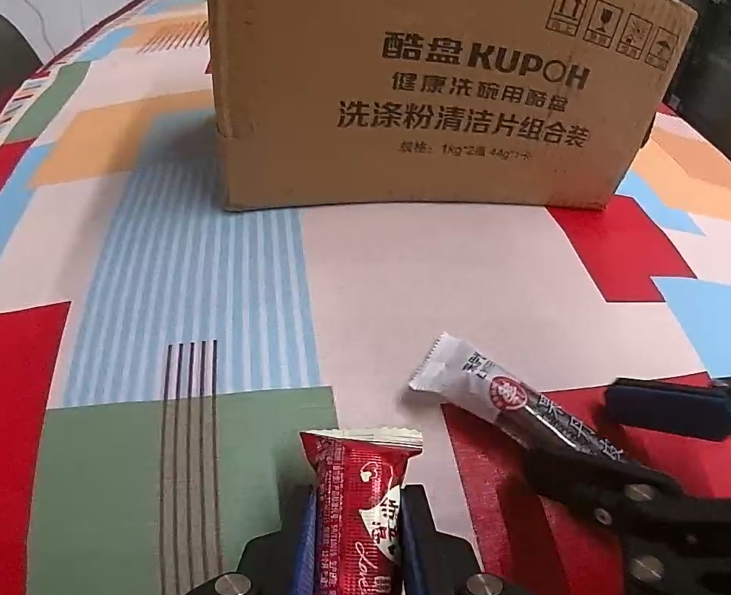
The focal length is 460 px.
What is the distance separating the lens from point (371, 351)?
0.17 metres

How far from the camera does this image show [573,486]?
115mm

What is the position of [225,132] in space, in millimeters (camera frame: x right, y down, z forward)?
(-59, -74, 187)

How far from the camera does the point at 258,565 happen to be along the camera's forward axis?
7.9 centimetres

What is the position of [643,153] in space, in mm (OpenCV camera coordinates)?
(266, -151, 377)

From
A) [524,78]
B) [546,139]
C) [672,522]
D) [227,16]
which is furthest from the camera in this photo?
[546,139]

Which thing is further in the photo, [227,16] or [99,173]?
[99,173]

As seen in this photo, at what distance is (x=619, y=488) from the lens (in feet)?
0.34

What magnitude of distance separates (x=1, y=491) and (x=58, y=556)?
0.118 ft

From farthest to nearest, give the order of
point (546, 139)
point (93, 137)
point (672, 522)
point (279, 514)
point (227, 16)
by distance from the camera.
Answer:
1. point (93, 137)
2. point (546, 139)
3. point (227, 16)
4. point (279, 514)
5. point (672, 522)

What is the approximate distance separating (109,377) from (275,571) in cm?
11.3

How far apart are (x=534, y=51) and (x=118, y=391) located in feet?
0.73

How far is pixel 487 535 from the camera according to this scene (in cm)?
12.7

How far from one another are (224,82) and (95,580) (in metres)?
0.18

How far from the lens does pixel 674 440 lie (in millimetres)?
159

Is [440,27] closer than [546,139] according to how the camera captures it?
Yes

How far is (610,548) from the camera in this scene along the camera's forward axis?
125mm

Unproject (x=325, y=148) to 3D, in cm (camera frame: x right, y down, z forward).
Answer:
(-1.8, -6.9, 20.6)

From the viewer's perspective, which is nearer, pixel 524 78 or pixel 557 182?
pixel 524 78

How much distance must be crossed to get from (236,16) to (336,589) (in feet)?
0.62

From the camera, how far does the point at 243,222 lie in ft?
0.72

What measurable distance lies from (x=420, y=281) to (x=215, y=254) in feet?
0.30

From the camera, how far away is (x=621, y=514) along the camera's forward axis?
0.09 m
